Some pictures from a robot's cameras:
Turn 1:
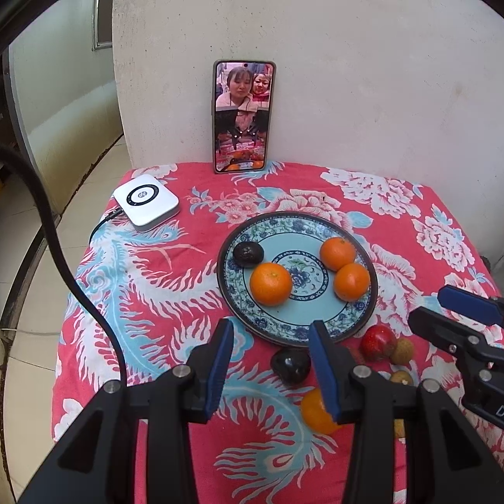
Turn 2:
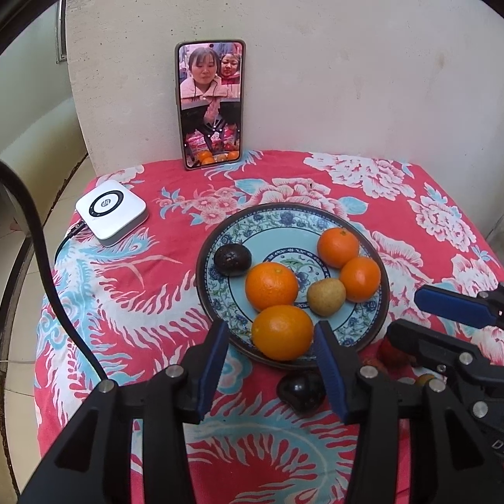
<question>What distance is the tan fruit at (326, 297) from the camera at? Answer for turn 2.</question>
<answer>5.9 in</answer>
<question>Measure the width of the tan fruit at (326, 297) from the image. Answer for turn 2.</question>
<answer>1.1 in</answer>
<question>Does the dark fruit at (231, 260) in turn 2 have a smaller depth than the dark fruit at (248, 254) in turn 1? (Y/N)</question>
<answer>Y</answer>
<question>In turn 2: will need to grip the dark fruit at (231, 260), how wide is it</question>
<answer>1.1 in</answer>
